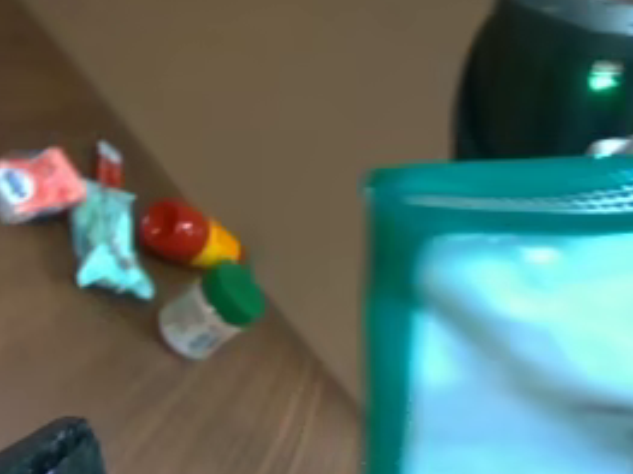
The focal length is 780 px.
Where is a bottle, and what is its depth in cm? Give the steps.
Pixel: (222, 301)
Edge pixels: (168, 344), (252, 280)
Size in pixels = √((252 - 168)² + (344 - 280)²) = 106 px
Physical size ≈ 10.1 cm
Distance = focal length · physical size / size in pixels = 780 · 10.1 / 106 = 74.3 cm
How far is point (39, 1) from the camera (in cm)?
93.9
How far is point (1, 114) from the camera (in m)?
0.750
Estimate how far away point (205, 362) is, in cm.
77.5
